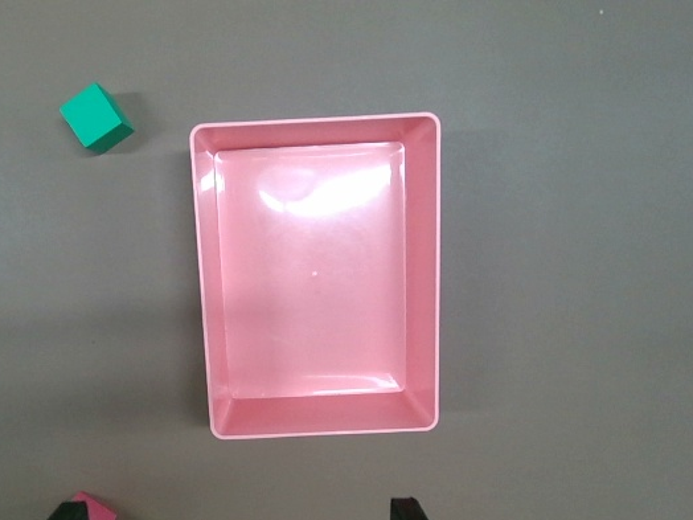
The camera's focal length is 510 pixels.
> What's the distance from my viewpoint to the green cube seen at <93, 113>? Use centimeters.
53.8
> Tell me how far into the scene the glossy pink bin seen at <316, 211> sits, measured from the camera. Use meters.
0.601
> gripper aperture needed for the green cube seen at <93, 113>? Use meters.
0.054
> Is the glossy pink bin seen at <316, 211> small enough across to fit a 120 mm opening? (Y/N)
N
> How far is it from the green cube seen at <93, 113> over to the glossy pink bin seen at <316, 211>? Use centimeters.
26.5
